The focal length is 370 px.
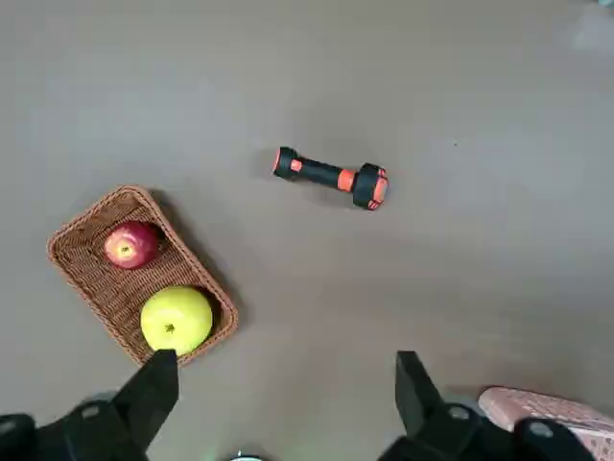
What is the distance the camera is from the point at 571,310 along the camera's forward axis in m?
0.690

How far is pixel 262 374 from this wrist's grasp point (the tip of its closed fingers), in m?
0.580

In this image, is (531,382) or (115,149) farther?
(531,382)

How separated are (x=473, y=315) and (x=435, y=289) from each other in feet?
0.297

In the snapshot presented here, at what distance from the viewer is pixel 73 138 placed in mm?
620

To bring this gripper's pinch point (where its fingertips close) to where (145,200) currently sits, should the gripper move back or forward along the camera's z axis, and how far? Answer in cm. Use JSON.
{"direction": "forward", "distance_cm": 42.4}

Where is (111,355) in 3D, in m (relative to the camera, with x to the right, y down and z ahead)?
(-0.361, 0.220, 0.677)

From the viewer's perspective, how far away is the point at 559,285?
2.239 ft

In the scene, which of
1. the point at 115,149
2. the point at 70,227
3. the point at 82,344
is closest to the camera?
the point at 70,227

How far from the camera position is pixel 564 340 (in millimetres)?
698

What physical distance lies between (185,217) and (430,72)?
0.484 metres

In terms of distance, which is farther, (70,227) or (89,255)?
(89,255)

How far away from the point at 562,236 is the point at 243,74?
0.632m

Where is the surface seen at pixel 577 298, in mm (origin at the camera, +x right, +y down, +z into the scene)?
(499, 116, 686)

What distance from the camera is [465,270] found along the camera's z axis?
67.4 cm

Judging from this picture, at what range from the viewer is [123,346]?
0.610 m

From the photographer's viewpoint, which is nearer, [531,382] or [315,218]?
[315,218]

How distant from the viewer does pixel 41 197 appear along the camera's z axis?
632 mm

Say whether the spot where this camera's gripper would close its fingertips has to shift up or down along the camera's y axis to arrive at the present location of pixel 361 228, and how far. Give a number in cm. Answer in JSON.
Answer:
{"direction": "up", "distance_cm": 6.4}

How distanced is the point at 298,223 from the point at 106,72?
40.3cm

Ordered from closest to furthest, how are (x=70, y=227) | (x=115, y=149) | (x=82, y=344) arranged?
(x=70, y=227), (x=115, y=149), (x=82, y=344)

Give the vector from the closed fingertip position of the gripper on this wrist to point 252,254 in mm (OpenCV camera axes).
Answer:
(-90, -17, 503)

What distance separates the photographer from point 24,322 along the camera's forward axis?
2.173ft

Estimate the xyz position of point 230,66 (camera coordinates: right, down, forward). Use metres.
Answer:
(-0.129, -0.279, 0.612)

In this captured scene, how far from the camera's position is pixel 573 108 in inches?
25.04

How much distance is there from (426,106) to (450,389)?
0.525 metres

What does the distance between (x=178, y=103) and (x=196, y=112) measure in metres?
0.032
